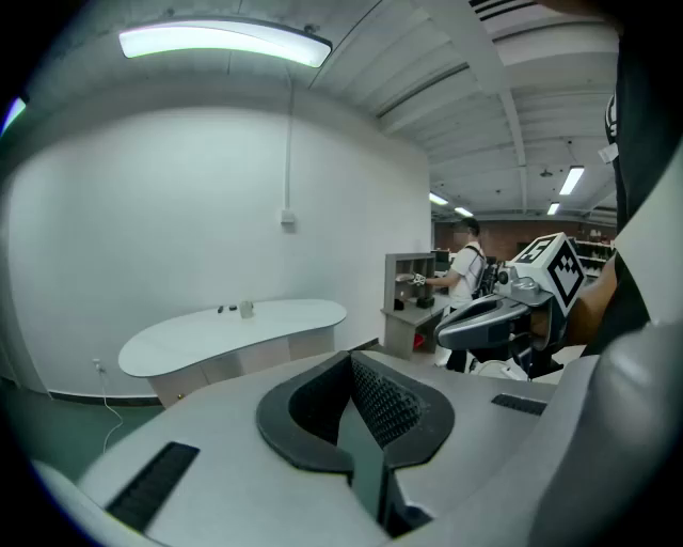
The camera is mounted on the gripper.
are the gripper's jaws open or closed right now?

they look open

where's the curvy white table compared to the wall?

right next to the wall

Depth check: is the spot at (248, 309) in front of the table at (203, 333) from the camera's point of view?

no

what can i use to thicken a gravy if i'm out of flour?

cornstarch mixed with cold water

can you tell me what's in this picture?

it's a wide fisheye view past a grey and black gripper into a white-walled room, with a rounded white table by the wall, a person in a white shirt at a grey desk with shelves, and another device with black and white square markers on the right.

